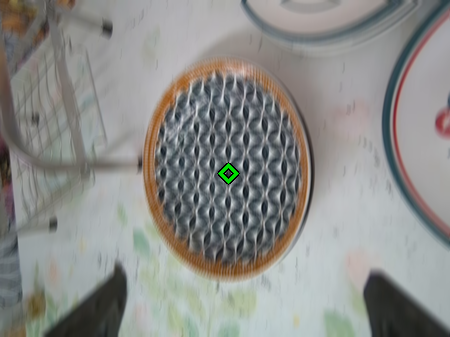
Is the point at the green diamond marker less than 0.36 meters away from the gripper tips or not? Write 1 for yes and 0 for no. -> 1
